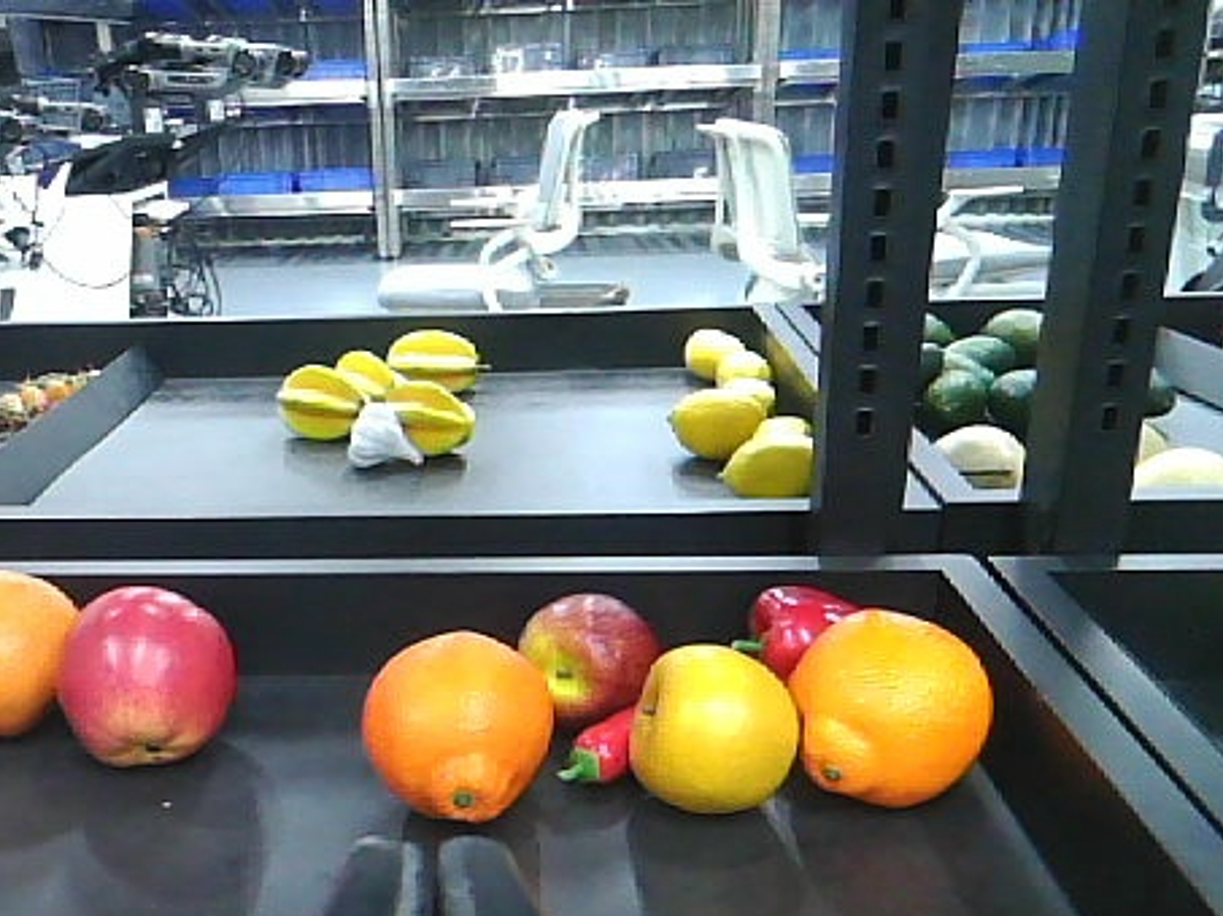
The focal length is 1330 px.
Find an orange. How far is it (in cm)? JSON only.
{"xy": [460, 709], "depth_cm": 64.3}
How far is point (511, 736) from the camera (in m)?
0.648
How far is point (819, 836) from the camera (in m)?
0.659
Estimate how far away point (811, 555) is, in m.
0.857
